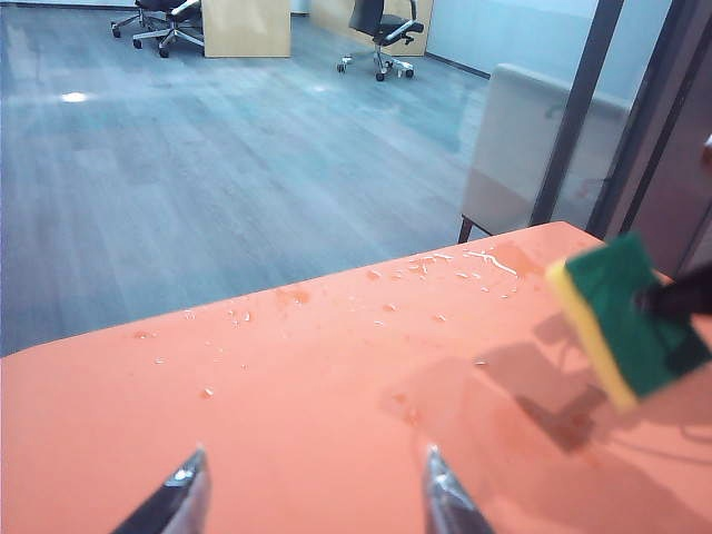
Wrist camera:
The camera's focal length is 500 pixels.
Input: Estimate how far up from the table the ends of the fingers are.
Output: 225 millimetres
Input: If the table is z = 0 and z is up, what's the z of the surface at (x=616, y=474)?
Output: 0 millimetres
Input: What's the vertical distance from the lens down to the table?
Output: 308 millimetres
